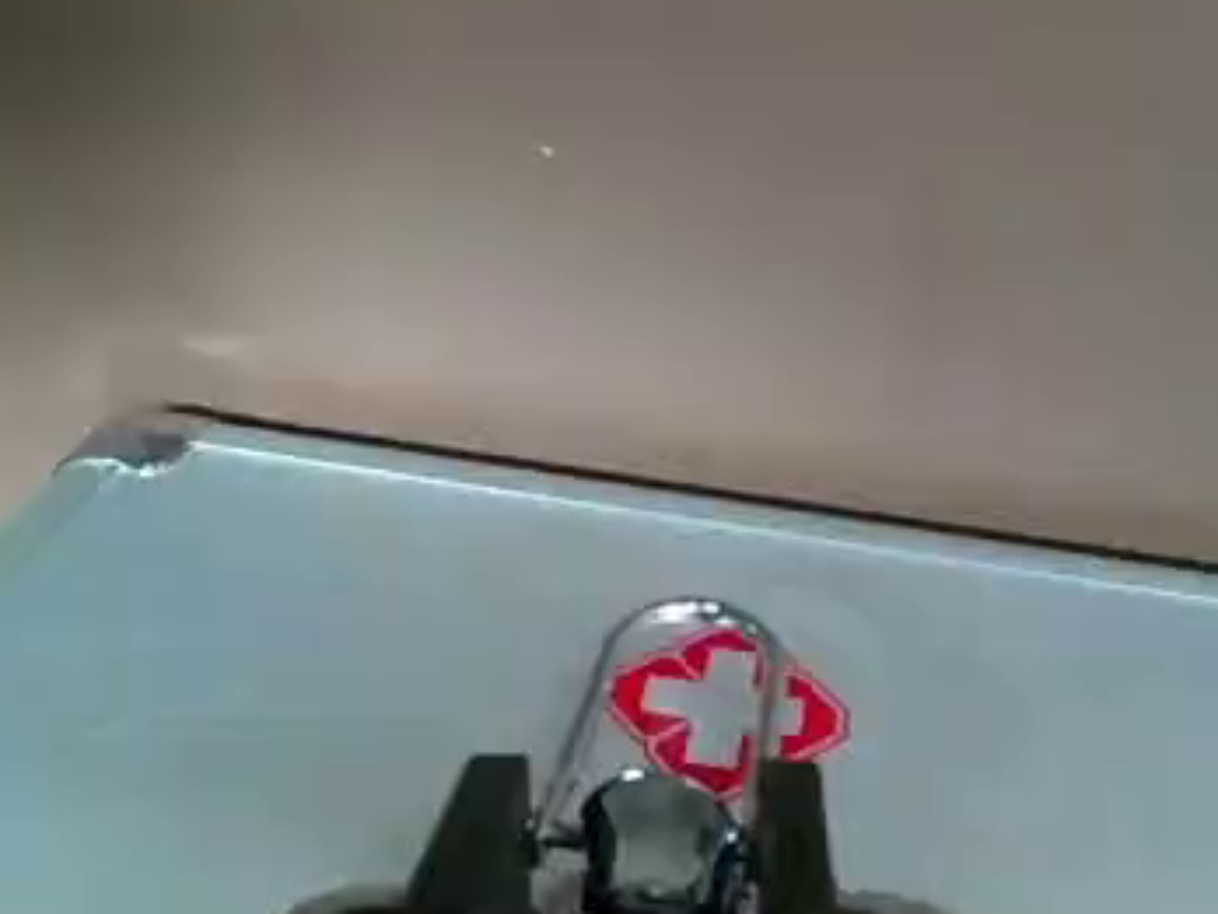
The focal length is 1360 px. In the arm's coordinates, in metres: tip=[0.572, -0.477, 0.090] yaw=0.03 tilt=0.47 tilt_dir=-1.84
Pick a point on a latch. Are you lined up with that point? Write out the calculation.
Latch: pixel (649, 877)
Spot straight below the gripper: (648, 831)
Error right in the picture ≈ 0.002 m
Error up in the picture ≈ 0.002 m
Picture right, in the arm's axes = (cos(yaw), sin(yaw)) = (cos(0.03), sin(0.03)) = (1.000, 0.030)
Picture up, in the arm's axes = (-sin(yaw), cos(yaw)) = (-0.030, 1.000)
Move = error right · picture right + error up · picture up = 0.002 · (1.000, 0.030) + 0.002 · (-0.030, 1.000) = (0.002, 0.002) m
Target = tip + move = (0.572, -0.477) + (0.002, 0.002) = (0.574, -0.475) m
Distance to move = √(0.002² + 0.002²) = 0.003 m
Lined up (within 0.02 m)? 0.003 < 0.02, so yes
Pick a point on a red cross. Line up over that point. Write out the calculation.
Red cross: pixel (722, 712)
Spot straight below the gripper: (648, 831)
Error right in the picture ≈ 0.004 m
Error up in the picture ≈ -0.013 m, after correcting for the viewing angle (in raw pixels, the point is above the landing spot)
Picture right, in the arm's axes = (cos(yaw), sin(yaw)) = (cos(0.03), sin(0.03)) = (1.000, 0.030)
Picture up, in the arm's axes = (-sin(yaw), cos(yaw)) = (-0.030, 1.000)
Move = error right · picture right + error up · picture up = 0.004 · (1.000, 0.030) + (-0.013) · (-0.030, 1.000) = (0.004, -0.013) m
Target = tip + move = (0.572, -0.477) + (0.004, -0.013) = (0.576, -0.490) m
Distance to move = √(0.004² + (-0.013)²) = 0.014 m
Already lined up (within 0.02 m)? 0.014 < 0.02, so yes
